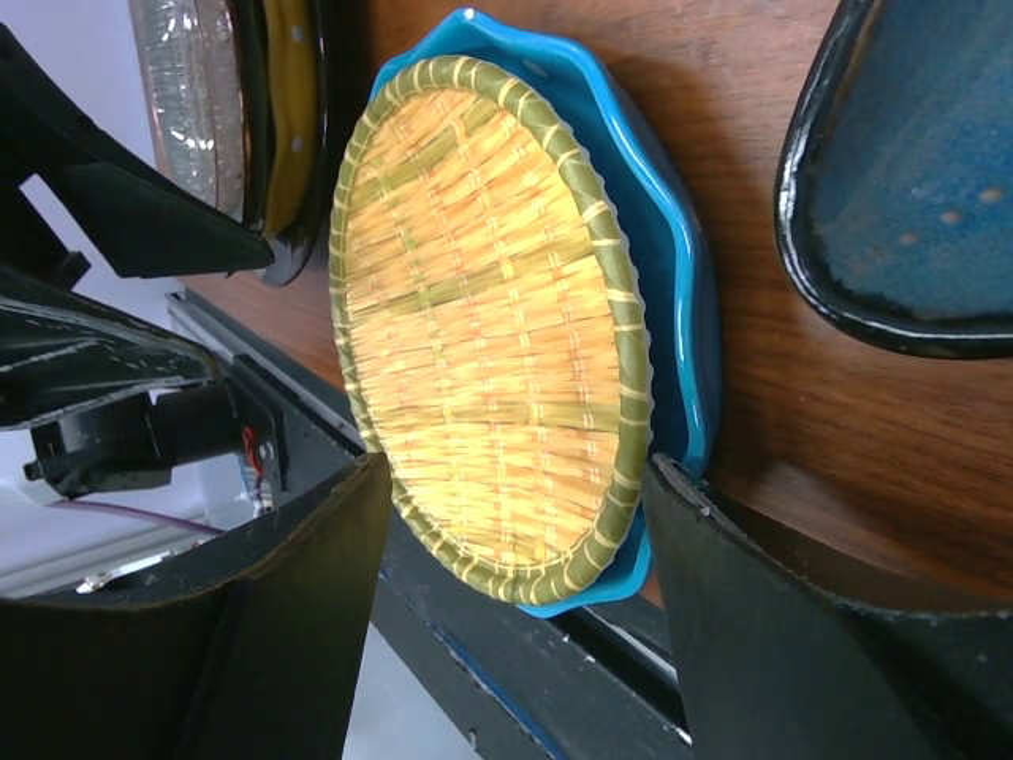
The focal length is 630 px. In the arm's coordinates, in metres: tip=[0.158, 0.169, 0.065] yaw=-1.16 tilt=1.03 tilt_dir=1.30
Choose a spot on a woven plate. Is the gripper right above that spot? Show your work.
Woven plate: at (491, 331)
Where the gripper would land: (602, 436)
Gap right in the picture ≈ -0.060 m
Gap up in the picture ≈ 0.017 m
Picture right, in the arm's axes = (cos(yaw), sin(yaw)) = (cos(-1.16), sin(-1.16)) = (0.399, -0.917)
Picture up, in the arm's axes = (-sin(yaw), cos(yaw)) = (0.917, 0.399)
Move = gap right · picture right + gap up · picture up = -0.060 · (0.399, -0.917) + 0.017 · (0.917, 0.399) = (-0.008, 0.062) m
New position = tip + move = (0.158, 0.169) + (-0.008, 0.062) = (0.150, 0.231) m
Distance to move = √((-0.008)² + 0.062²) = 0.063 m
Lined up (within 0.02 m)? 0.063 ≥ 0.02, so no
